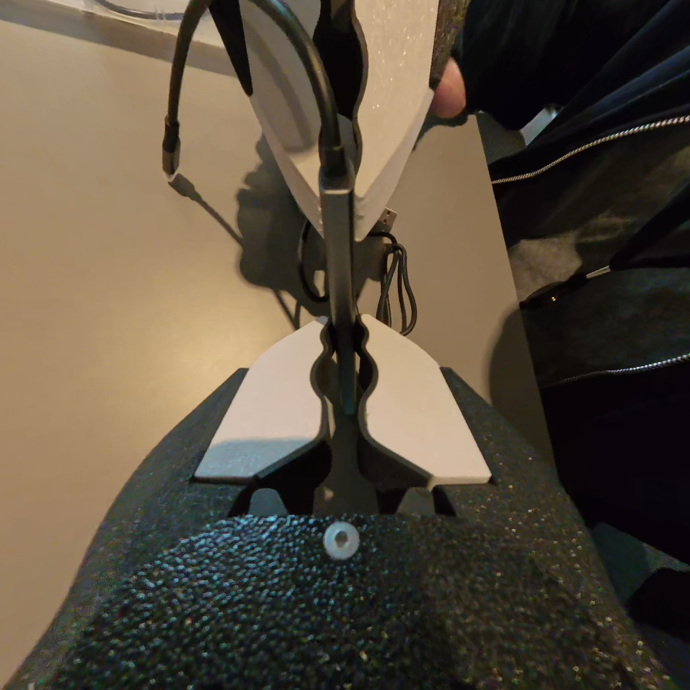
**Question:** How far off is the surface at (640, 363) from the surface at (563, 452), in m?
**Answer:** Approx. 0.096 m

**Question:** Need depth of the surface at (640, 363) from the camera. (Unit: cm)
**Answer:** Approx. 20.3 cm

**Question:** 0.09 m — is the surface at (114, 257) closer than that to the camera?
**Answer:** No

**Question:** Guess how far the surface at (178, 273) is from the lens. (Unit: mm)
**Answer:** Approx. 170 mm

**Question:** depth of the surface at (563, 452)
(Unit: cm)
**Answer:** Approx. 25.2 cm

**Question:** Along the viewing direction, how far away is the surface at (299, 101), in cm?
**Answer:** Approx. 10.1 cm

